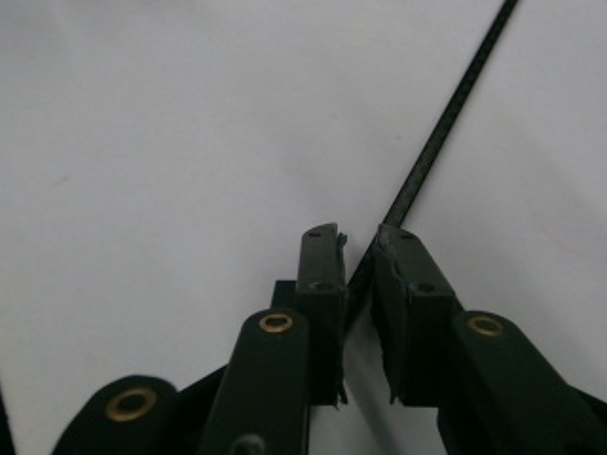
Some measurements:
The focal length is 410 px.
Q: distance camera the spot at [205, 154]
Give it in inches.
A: ~5.3 in
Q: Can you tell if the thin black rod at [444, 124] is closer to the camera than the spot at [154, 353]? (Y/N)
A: N
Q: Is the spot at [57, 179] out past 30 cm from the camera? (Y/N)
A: N
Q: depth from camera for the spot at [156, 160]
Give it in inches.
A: ~5.3 in
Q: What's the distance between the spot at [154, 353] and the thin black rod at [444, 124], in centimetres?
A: ~11.0 cm
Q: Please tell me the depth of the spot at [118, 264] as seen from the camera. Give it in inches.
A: ~4.8 in
